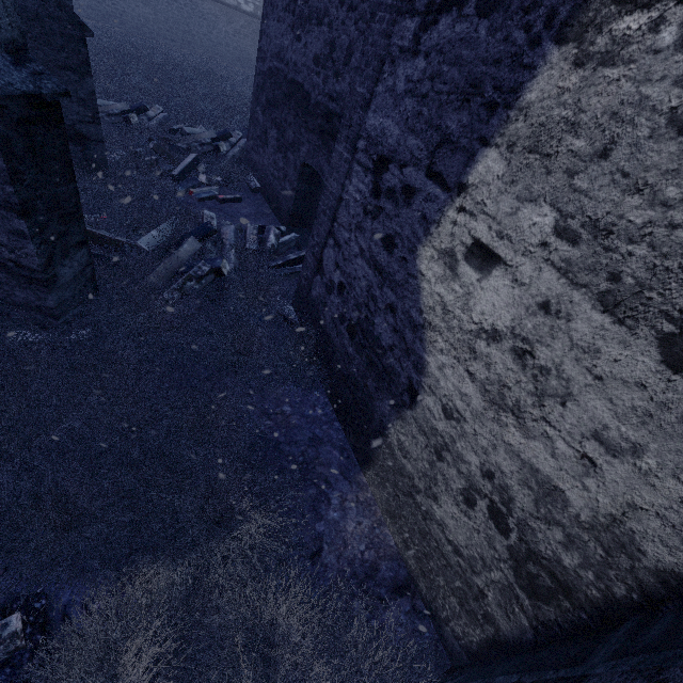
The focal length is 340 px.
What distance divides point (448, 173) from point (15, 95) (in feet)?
9.46

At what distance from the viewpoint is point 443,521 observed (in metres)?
2.54

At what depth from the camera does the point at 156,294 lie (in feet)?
12.4

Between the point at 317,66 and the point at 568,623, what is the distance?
6.84 metres

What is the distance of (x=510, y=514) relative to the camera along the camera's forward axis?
2049 millimetres

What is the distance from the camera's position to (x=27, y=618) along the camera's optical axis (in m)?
1.96

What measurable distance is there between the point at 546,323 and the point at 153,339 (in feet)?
12.0

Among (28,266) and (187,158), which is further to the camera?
(187,158)

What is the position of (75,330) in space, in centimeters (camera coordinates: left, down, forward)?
(246, -10, 316)

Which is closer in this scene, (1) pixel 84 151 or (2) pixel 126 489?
(2) pixel 126 489

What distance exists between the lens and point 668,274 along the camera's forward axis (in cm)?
137

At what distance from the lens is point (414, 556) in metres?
2.85

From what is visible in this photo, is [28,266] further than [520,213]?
Yes

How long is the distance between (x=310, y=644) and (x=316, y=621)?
11 cm

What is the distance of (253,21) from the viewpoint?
21.2m

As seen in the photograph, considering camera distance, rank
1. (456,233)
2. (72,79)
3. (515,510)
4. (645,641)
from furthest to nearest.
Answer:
(72,79) → (456,233) → (515,510) → (645,641)

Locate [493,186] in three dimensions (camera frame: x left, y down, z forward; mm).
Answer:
(-901, -920, 2023)

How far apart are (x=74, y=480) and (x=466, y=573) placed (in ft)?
9.38

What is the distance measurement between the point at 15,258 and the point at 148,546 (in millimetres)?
2577

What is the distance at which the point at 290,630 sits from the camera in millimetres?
2160

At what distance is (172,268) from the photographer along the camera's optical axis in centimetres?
427

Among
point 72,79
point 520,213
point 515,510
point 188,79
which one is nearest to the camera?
point 520,213

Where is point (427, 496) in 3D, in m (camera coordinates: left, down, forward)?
(-0.67, 1.22, 2.67)
